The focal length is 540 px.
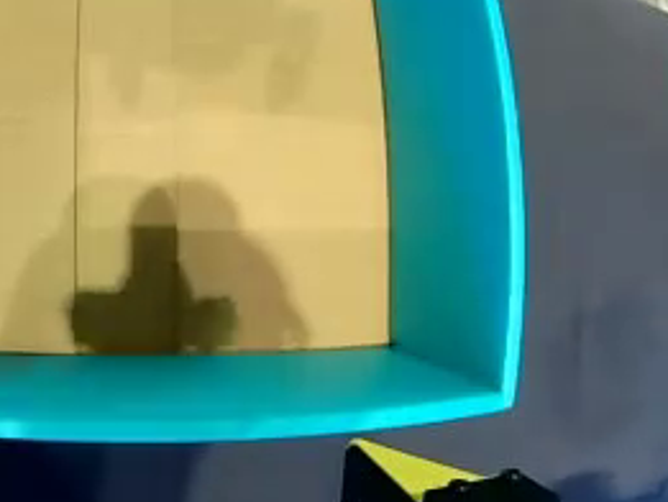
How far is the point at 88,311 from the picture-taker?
12.12 inches

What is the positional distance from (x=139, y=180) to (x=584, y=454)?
46.2 cm

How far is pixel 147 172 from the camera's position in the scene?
0.321 m

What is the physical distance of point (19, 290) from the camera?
11.53 inches

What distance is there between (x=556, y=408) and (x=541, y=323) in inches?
3.17

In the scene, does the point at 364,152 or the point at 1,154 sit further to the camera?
the point at 364,152

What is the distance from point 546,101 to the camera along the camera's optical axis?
43.5cm

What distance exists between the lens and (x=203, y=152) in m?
0.333

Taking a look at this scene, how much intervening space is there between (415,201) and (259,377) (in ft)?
0.484

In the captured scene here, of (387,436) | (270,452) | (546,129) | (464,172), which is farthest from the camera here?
(546,129)

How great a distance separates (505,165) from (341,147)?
0.140 meters

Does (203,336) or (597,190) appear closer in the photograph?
(203,336)

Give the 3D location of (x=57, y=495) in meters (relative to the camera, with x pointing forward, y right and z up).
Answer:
(0.305, -0.175, -0.170)

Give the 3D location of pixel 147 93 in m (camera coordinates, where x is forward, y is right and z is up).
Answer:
(0.320, -0.115, 0.102)

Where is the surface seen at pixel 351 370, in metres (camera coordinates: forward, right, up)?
(0.302, 0.012, -0.066)

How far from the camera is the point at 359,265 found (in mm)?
367

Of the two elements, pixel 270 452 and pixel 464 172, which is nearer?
pixel 464 172

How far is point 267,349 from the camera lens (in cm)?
34.6

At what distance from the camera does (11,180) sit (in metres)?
0.291

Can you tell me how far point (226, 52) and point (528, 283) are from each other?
11.39 inches

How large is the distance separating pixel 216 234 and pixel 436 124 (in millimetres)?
152

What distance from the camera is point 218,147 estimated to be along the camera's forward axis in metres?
0.336

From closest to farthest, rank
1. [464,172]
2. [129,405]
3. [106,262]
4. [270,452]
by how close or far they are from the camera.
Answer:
[129,405] < [464,172] < [106,262] < [270,452]
